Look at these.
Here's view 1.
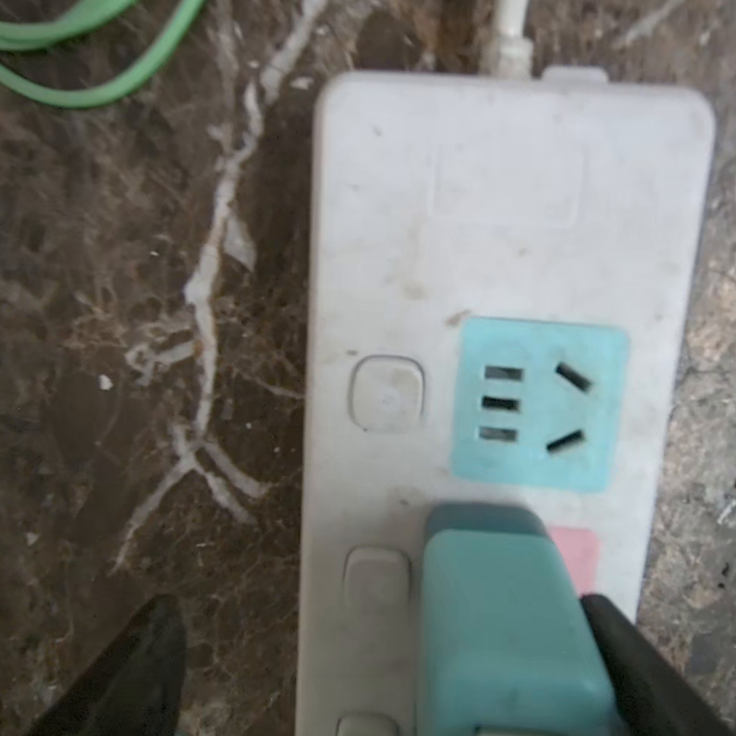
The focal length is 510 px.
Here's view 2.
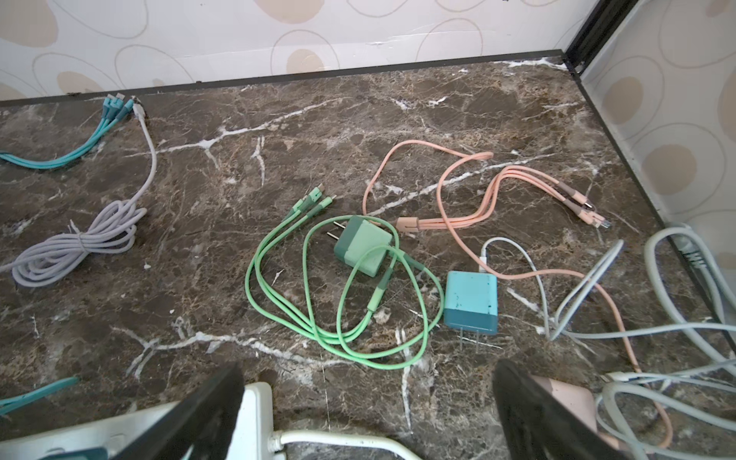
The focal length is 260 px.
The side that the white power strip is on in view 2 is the left.
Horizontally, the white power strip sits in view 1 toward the right.
